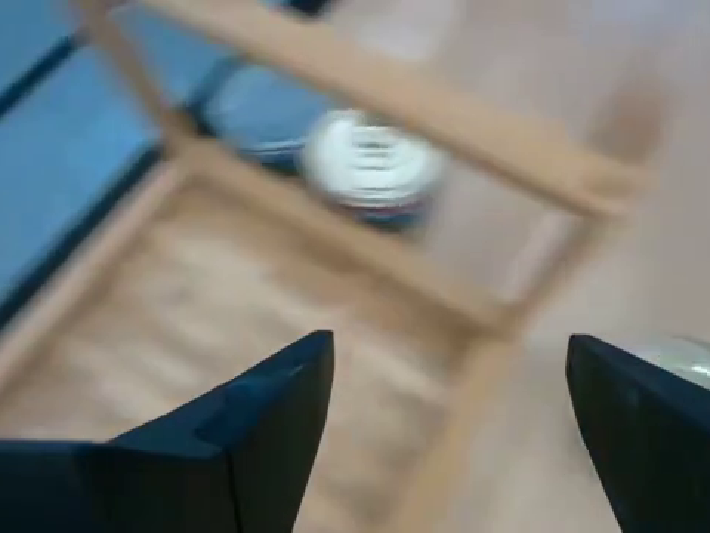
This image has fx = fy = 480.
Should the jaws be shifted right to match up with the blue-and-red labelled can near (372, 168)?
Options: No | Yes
No
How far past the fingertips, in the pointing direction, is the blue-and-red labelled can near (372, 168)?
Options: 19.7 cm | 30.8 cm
19.7 cm
